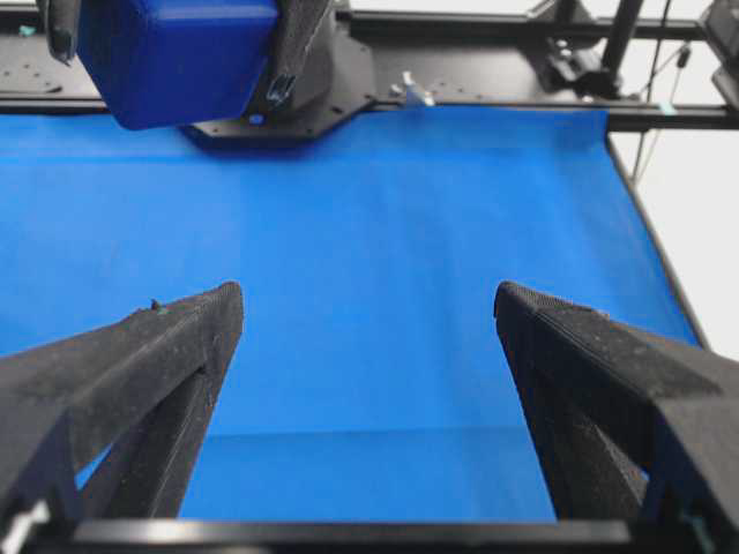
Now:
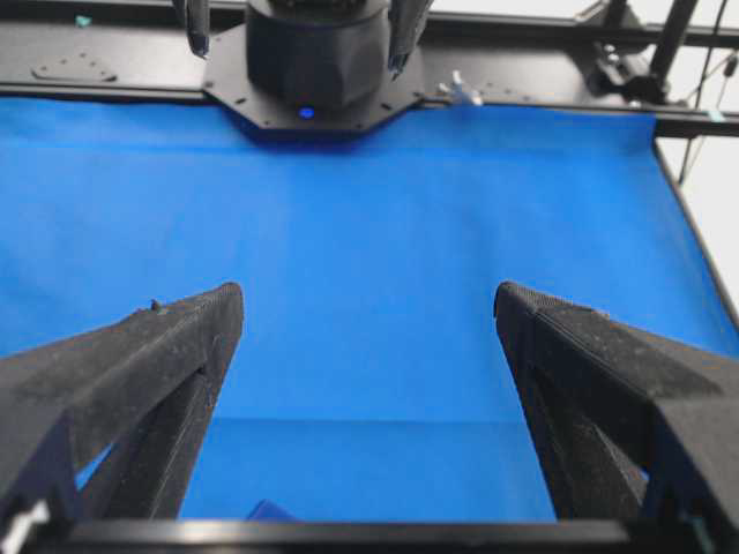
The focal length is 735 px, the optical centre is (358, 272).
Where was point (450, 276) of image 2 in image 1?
[405, 281]
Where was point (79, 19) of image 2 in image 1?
[22, 28]
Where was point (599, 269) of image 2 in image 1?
[554, 268]
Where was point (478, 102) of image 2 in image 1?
[430, 102]
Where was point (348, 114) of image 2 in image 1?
[298, 119]
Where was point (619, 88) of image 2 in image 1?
[572, 84]
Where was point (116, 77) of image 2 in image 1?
[61, 88]
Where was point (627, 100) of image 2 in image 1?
[580, 96]
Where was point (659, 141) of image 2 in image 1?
[612, 136]
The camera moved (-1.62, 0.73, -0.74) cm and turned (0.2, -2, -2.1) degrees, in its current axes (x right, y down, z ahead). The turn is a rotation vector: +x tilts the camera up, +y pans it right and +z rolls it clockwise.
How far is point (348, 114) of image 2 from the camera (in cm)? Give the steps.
Same point in image 1: (298, 119)
Lens distortion: small
With the camera's turn undone = (298, 119) rotated by (-0.2, 2, 2.1) degrees = (329, 120)
Disparity in x = 329 - 348 = -19 px
Pixels from centre = 329 - 358 = -29 px
Depth = (focal length * move right - pixels from centre * move ahead) / disparity = (735 * (-1.62) - (-29) * (-0.74)) / (-19) = (-1190.7 - 21.46) / (-19) = -1212.16 / (-19) = 63.8 cm
